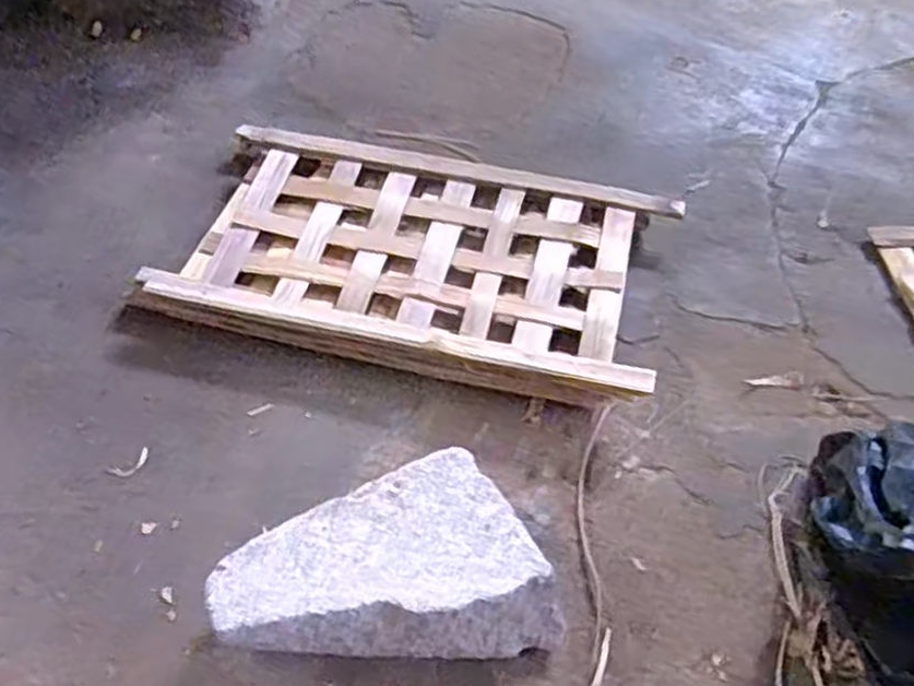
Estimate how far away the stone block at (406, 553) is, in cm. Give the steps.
Opposite edges: (206, 577), (556, 577)
True size ≈ 22.7 cm
Size in pixels = 556 - 206 = 350 px
Focal length ≈ 800 px
Distance from the camera = focal length * true size / size in pixels = 800 * 22.7 / 350 = 51.9 cm
